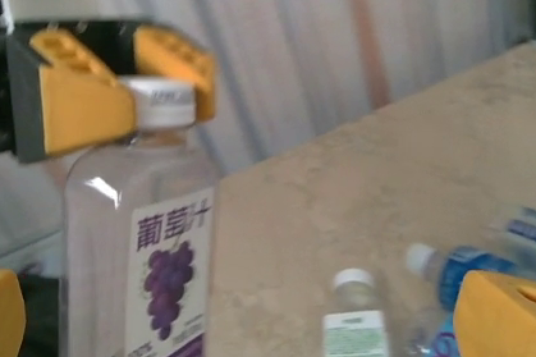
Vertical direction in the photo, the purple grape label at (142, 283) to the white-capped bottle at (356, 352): down.
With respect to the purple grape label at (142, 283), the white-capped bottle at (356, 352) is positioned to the right in the frame.
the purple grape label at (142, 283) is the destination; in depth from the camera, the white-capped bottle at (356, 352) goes closer
